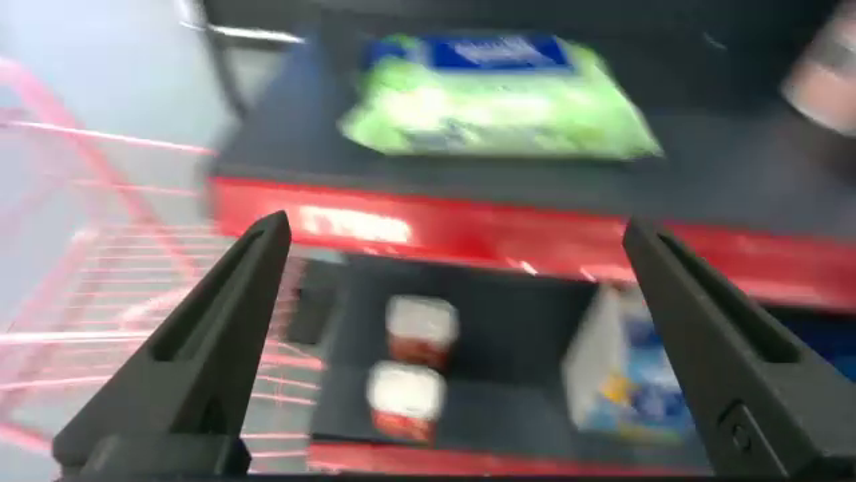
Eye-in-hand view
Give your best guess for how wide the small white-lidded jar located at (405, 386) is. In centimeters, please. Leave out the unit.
8.9
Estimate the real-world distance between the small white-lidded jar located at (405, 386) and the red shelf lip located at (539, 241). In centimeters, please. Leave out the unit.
33.5
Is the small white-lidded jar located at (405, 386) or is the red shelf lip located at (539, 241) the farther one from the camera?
small white-lidded jar
